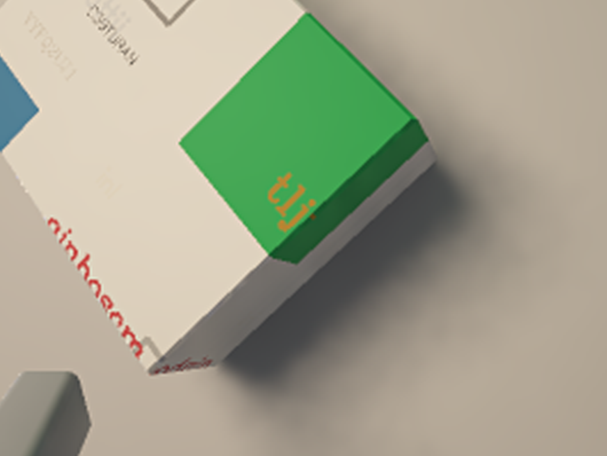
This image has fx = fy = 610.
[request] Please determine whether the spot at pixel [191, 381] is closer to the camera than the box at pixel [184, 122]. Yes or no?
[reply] No.
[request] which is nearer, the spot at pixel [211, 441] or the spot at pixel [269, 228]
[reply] spot at pixel [269, 228]
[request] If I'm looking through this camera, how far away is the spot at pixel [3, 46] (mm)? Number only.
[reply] 148
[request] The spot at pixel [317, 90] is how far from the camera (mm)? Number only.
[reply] 118
